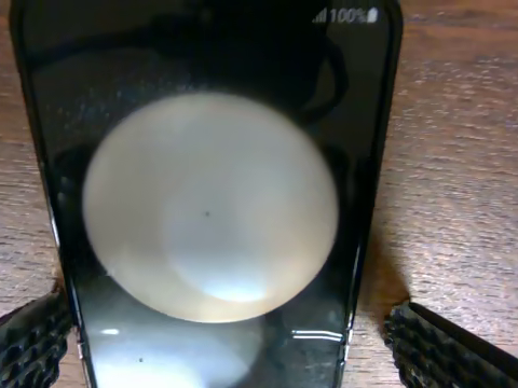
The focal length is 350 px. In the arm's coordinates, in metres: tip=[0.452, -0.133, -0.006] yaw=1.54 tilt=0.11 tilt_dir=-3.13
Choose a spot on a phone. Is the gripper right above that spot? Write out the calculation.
Phone: pixel (112, 54)
Spot straight below the gripper: (233, 318)
Offset right in the image ≈ -0.024 m
Offset up in the image ≈ 0.066 m
Image right, in the arm's axes = (cos(yaw), sin(yaw)) = (cos(1.54), sin(1.54)) = (0.031, 1.000)
Image up, in the arm's axes = (-sin(yaw), cos(yaw)) = (-1.000, 0.031)
Move = offset right * image right + offset up * image up = -0.024 * (0.031, 1.000) + 0.066 * (-1.000, 0.031) = (-0.067, -0.022) m
New position = tip + move = (0.452, -0.133) + (-0.067, -0.022) = (0.385, -0.155) m
Distance to move = sqrt((-0.067)^2 + (-0.022)^2) = 0.071 m
Lined up (within 0.02 m)? 0.071 >= 0.02, so no
